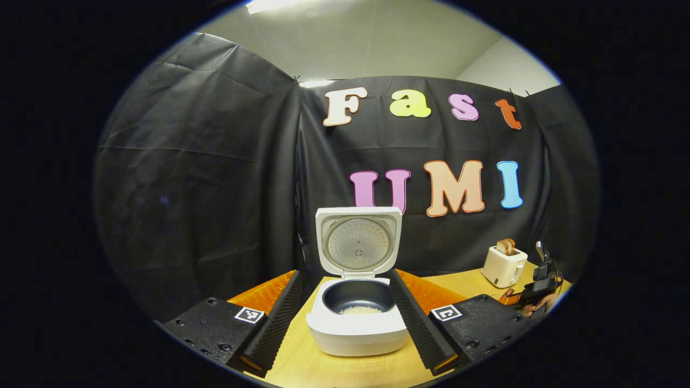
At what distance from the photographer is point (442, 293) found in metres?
0.087

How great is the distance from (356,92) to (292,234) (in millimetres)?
972

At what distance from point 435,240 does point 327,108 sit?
40.02 inches

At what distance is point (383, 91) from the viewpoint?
0.800 metres

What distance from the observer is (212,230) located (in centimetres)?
40.8

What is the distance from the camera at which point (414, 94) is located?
73.5 cm

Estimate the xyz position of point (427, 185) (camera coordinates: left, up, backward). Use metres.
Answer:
(-0.383, 0.055, -0.720)

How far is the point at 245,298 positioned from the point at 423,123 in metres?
0.937

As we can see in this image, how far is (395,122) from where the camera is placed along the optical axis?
2.545 feet

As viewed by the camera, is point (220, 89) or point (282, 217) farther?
point (282, 217)

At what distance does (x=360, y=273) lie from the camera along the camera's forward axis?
1.544 feet

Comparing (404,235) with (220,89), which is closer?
(220,89)

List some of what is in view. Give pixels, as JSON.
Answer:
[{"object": "toaster", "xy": [504, 264]}, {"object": "white rice cooker", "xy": [356, 328]}]

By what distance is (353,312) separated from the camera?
39.3 cm

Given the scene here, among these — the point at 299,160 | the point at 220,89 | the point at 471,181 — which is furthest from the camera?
the point at 299,160

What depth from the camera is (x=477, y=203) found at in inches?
25.95

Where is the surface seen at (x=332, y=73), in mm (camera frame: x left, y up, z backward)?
(74, 943, -885)

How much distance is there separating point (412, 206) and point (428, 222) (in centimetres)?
12.1
